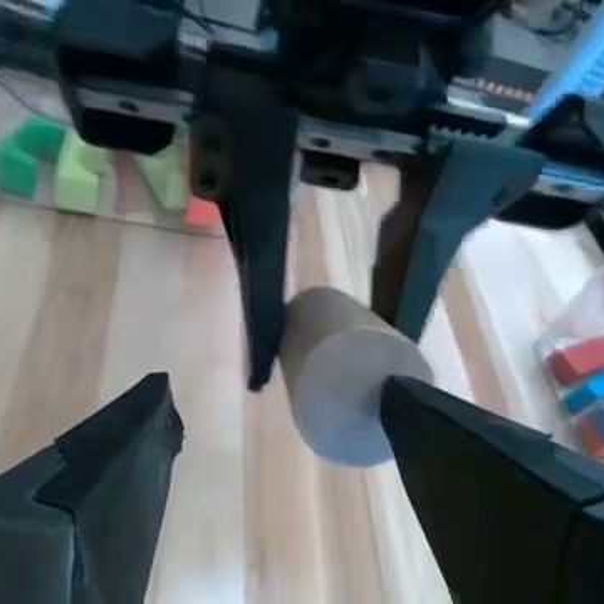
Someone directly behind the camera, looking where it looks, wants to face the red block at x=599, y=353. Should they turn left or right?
Right
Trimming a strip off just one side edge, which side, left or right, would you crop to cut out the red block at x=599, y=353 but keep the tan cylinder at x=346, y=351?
Right
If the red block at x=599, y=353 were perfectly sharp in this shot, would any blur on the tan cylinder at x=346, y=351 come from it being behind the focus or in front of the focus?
In front of the focus
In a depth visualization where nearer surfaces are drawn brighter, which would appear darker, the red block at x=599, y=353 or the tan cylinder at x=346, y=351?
The red block
